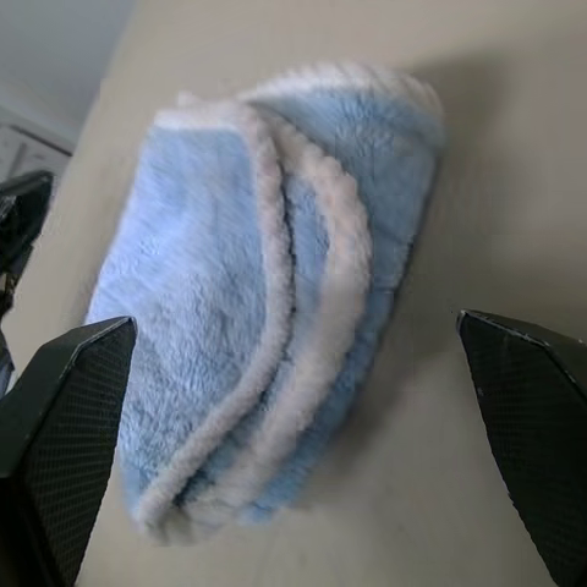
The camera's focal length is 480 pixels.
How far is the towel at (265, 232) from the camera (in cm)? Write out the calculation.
Actual span ≈ 12.2 cm
Edge pixels: (161, 540), (322, 65)
Span in pixels = √((322 − 161)² + (540 − 65)²) = 502 px
Distance = focal length × actual span ÷ span in pixels = 480 × 12.2 ÷ 502 = 11.7 cm
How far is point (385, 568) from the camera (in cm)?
9.7
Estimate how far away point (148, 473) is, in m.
0.122
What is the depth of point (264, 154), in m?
0.111
